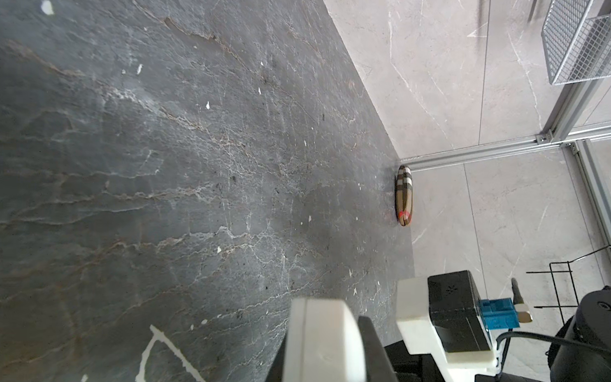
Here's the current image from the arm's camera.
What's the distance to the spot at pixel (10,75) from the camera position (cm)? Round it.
Approx. 10 cm
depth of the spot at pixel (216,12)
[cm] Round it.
Approx. 19 cm
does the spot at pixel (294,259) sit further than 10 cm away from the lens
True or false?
True
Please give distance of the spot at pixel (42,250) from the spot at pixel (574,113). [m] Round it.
Approx. 0.88 m
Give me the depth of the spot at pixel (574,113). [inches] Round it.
Approx. 23 in
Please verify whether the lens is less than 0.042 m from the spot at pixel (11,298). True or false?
False
